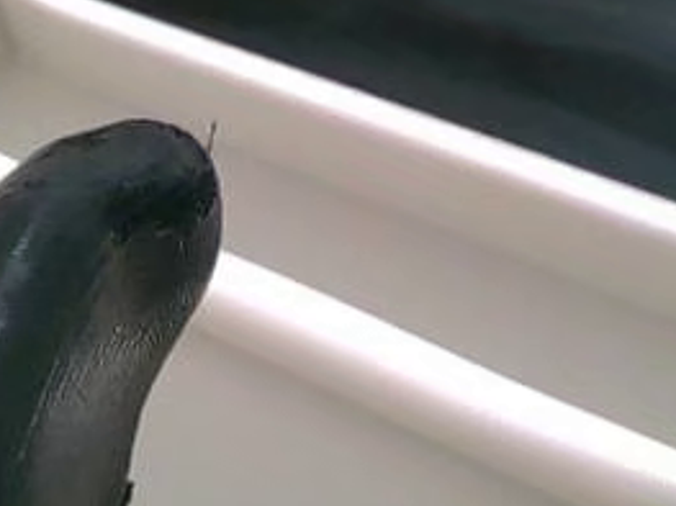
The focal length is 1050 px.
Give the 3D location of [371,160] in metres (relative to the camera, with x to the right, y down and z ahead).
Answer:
(0.007, -0.020, 0.230)

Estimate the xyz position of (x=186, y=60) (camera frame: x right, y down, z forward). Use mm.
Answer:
(-35, -45, 242)

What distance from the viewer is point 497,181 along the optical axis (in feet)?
0.690

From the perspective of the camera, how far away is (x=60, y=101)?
0.269 m

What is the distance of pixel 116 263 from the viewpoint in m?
0.078

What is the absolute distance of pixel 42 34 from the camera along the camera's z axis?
26.3 cm

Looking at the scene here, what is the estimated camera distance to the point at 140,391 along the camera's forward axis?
89 mm

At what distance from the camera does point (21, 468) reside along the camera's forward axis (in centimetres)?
6.4

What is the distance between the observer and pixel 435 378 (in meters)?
0.183

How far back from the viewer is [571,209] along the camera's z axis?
20.4cm

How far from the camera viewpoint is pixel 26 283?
0.069m

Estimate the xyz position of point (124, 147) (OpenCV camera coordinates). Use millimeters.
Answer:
(-18, -9, 89)
